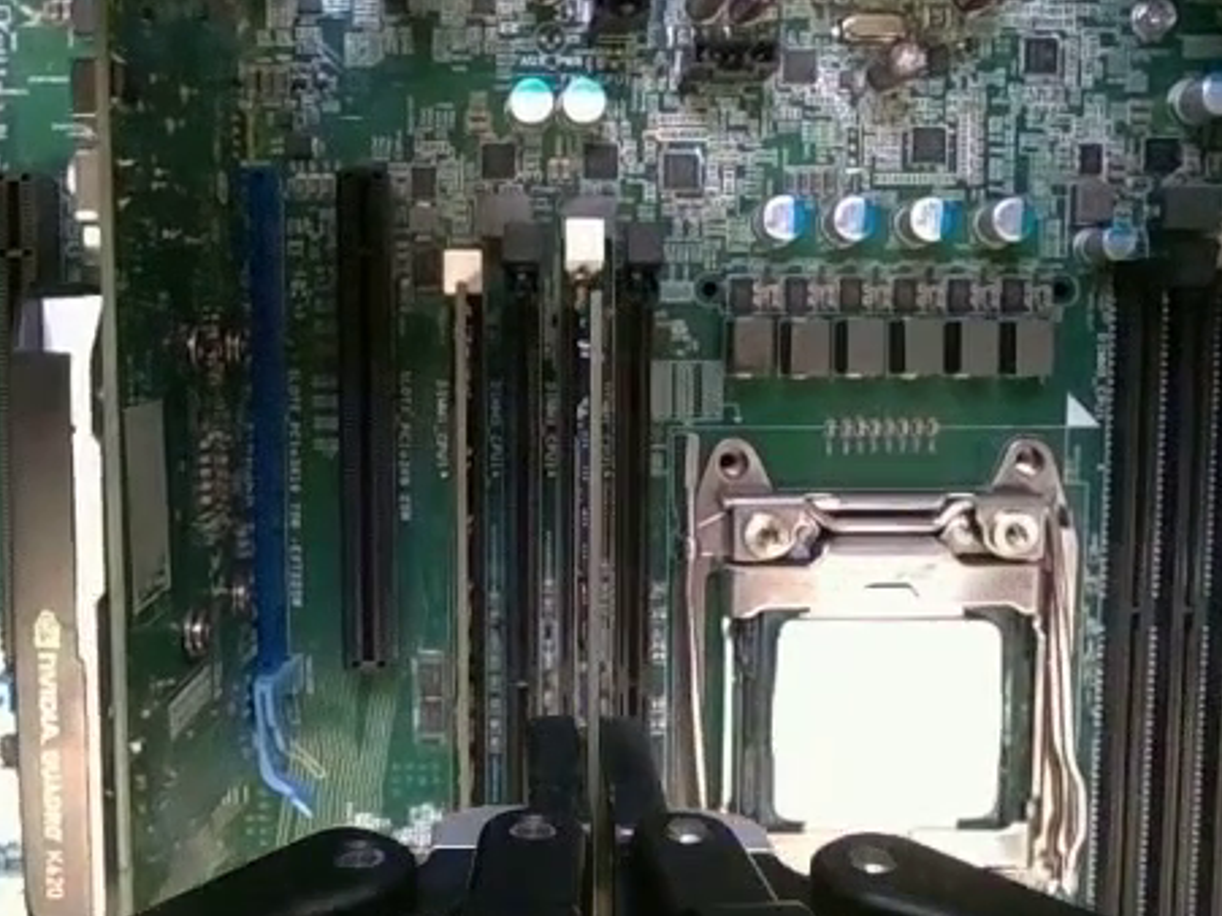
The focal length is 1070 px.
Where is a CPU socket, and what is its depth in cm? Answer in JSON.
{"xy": [884, 697], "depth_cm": 19.6}
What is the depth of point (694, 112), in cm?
19.5
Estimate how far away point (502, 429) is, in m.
0.20
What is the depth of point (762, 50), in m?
0.19
